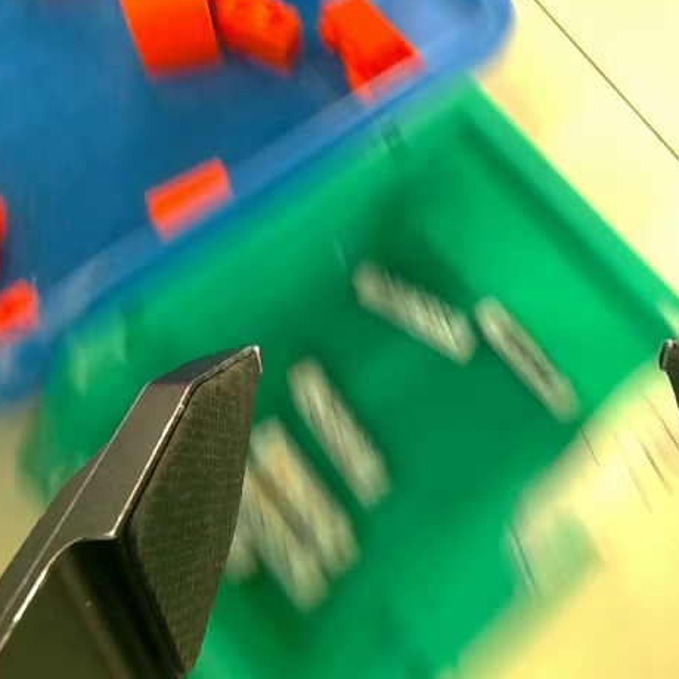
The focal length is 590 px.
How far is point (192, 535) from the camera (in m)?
0.069
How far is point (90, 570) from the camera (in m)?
0.056
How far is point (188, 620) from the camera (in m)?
0.066
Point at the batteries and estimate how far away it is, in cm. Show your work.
Pixel: (337, 430)
Edges: (294, 365), (381, 496)
Apparent span = sqrt((381 - 294)^2 + (496 - 365)^2) = 157 px
True span ≈ 5.4 cm
Distance = focal length * true span / apparent span = 590 * 5.4 / 157 = 20.3 cm
